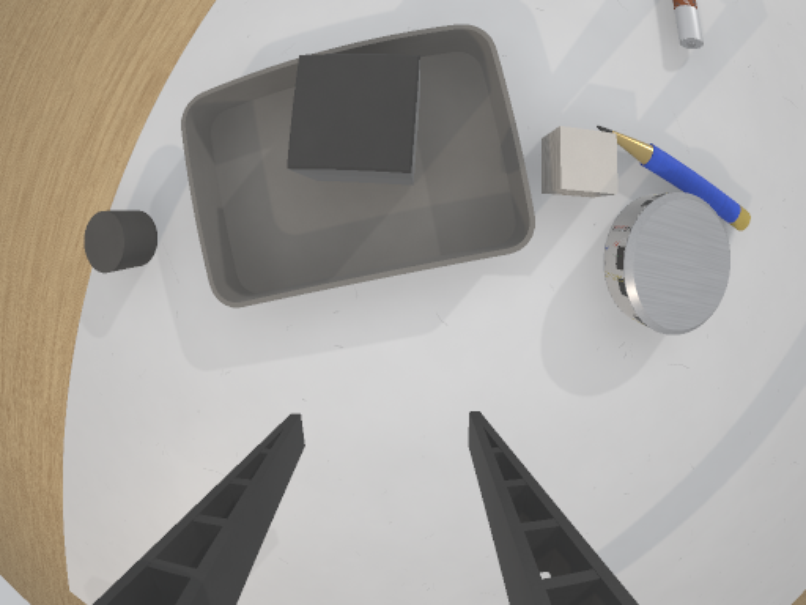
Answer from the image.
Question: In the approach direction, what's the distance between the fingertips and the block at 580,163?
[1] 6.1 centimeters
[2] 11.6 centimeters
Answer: [1] 6.1 centimeters

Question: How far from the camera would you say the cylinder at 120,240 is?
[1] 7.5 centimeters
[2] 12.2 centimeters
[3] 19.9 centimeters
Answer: [3] 19.9 centimeters

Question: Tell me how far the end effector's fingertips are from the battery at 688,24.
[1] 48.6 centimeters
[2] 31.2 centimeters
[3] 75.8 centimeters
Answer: [2] 31.2 centimeters

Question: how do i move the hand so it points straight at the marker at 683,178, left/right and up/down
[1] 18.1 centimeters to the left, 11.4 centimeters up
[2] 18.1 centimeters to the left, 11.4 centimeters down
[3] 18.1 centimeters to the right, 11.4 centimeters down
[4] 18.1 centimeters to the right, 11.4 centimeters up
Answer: [4] 18.1 centimeters to the right, 11.4 centimeters up

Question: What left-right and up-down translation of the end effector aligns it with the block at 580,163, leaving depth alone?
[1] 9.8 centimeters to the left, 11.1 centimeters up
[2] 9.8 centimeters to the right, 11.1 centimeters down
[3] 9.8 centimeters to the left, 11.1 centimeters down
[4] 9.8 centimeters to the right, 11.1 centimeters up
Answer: [4] 9.8 centimeters to the right, 11.1 centimeters up

